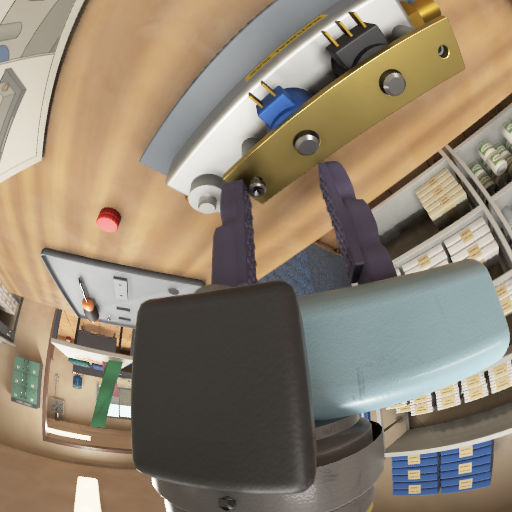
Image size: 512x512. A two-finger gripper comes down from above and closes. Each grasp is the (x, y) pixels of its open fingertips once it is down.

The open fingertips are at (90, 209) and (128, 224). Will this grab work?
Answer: Yes

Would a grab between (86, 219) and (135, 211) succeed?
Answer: Yes

